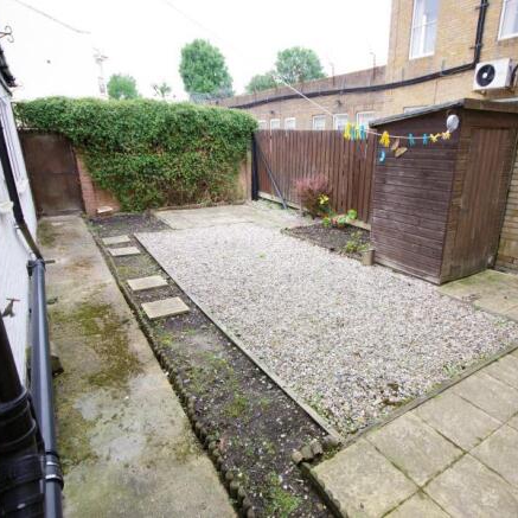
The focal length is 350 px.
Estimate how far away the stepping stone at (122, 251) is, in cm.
568.8
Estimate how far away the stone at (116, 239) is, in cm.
637.5
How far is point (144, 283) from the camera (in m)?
4.366
